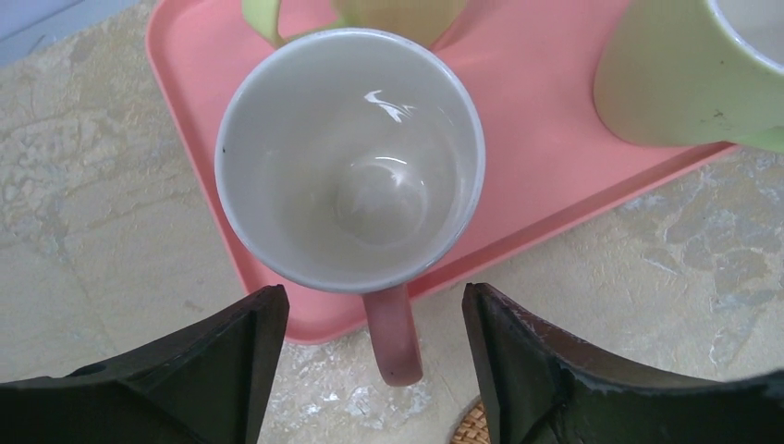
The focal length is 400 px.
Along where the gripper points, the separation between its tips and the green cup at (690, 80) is 5 cm.
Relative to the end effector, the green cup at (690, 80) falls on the right.
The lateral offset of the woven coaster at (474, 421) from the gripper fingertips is 5 cm right.
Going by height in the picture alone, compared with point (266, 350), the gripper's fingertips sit higher.
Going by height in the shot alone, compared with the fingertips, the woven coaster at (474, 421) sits lower.
